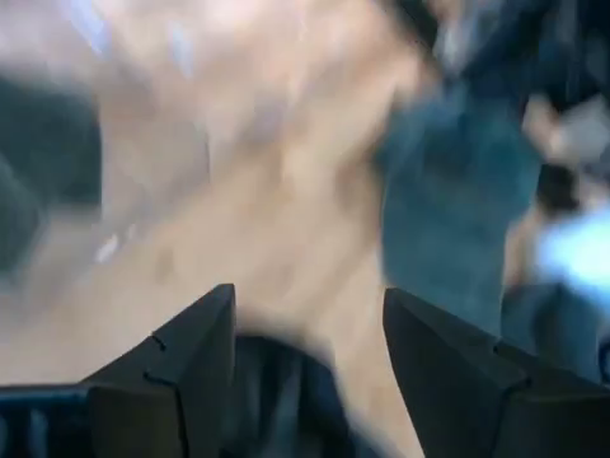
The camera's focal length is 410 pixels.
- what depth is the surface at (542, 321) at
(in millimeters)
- Approximately 511 mm.
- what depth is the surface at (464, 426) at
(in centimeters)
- Maybe 7.2 cm.
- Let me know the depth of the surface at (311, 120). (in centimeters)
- Maybe 45.3 cm.
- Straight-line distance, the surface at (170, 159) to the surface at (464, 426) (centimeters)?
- That's roughly 33.6 cm.
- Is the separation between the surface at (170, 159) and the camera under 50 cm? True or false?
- true
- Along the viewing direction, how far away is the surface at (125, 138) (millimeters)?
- I'd estimate 344 mm.
